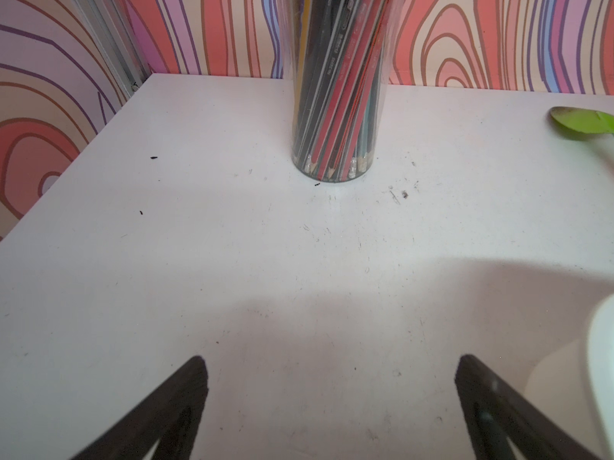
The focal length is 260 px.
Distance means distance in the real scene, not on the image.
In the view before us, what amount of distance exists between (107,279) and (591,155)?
0.462 meters

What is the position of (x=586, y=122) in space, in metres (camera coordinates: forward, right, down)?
(0.253, 0.309, -0.111)

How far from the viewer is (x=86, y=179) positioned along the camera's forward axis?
0.836ft

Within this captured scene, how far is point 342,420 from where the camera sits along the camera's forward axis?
0.136m

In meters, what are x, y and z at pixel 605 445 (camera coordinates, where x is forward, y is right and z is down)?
(0.071, 0.091, 0.062)

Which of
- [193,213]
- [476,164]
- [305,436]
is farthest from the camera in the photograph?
[476,164]

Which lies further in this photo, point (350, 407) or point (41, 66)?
point (41, 66)

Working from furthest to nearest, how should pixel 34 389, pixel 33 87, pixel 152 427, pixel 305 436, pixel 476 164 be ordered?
pixel 33 87 → pixel 476 164 → pixel 34 389 → pixel 305 436 → pixel 152 427

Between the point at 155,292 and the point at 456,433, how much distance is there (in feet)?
0.649

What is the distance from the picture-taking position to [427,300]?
6.71 inches

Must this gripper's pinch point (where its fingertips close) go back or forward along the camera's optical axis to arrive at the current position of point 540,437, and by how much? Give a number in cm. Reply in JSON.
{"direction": "back", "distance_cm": 4.0}

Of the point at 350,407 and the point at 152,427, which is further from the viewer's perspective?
the point at 350,407

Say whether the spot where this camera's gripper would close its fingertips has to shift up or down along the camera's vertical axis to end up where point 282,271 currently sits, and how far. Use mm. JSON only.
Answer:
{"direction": "up", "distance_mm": 21}

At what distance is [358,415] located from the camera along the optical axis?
0.137 m

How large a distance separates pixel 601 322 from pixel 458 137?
0.775 ft

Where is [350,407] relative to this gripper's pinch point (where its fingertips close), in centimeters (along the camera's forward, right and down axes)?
(4.4, 1.5, 4.1)

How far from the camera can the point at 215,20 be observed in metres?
0.354

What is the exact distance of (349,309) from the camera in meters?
0.171

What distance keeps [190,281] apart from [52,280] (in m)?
0.093

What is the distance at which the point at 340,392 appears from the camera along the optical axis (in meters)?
0.144

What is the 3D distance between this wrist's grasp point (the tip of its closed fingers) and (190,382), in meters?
0.048

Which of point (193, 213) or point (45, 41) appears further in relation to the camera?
point (45, 41)

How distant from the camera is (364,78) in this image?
0.577ft

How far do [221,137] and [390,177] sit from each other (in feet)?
0.601

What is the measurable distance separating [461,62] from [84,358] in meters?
0.505

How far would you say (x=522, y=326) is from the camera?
6.16 inches

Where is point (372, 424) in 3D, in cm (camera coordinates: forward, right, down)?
(13.4, 3.5, 9.6)
